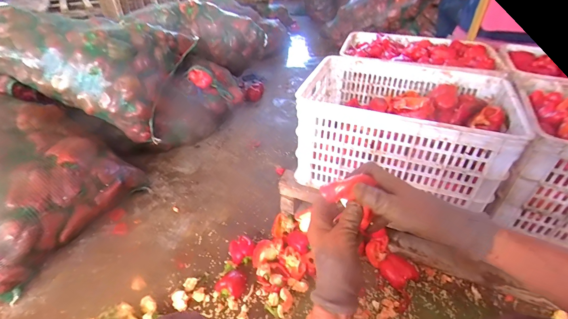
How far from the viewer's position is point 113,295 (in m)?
0.82

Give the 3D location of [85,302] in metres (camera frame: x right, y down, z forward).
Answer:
(-0.537, 0.387, 0.813)

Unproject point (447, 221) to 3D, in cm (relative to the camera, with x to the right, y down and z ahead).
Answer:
(19.0, 7.2, 34.9)

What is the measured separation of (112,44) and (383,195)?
1101mm

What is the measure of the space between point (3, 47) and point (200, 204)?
2.934 feet

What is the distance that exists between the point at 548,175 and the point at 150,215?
1130 mm

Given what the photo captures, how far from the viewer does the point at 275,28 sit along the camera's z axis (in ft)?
8.91

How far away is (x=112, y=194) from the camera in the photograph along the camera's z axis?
1.01 metres

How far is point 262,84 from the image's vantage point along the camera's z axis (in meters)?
1.87

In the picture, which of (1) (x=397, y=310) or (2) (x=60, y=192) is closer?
(1) (x=397, y=310)

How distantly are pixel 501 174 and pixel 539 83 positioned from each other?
357mm

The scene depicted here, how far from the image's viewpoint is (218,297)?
2.656 feet

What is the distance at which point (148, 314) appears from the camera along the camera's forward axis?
76.4 centimetres

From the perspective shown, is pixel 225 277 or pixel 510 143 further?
pixel 225 277

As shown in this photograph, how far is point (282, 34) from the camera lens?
2.77m

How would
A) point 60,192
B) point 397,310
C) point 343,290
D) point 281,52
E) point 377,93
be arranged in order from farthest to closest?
point 281,52 → point 377,93 → point 60,192 → point 397,310 → point 343,290

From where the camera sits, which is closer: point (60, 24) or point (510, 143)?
point (510, 143)

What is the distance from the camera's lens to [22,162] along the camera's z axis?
88.9 cm

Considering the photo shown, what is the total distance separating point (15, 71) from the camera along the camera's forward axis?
111.9 centimetres

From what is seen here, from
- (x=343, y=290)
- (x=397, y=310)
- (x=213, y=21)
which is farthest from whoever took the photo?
(x=213, y=21)

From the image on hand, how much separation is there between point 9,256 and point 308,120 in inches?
33.95

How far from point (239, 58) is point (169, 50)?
395 millimetres

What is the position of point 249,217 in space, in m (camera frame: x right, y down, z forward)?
(-0.122, 0.201, 1.050)
